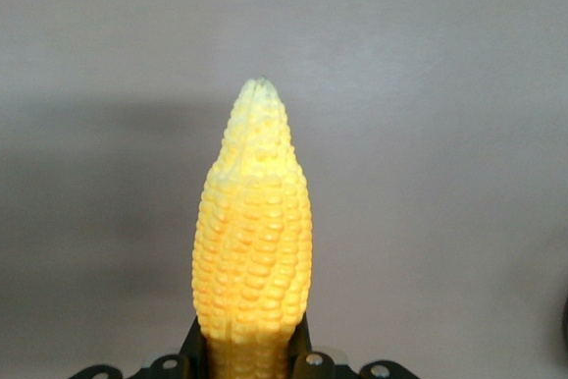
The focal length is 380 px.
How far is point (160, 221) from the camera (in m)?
0.385
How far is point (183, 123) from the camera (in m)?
0.364
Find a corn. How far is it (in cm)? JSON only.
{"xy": [251, 256], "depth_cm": 12.1}
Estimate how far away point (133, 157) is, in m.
0.369
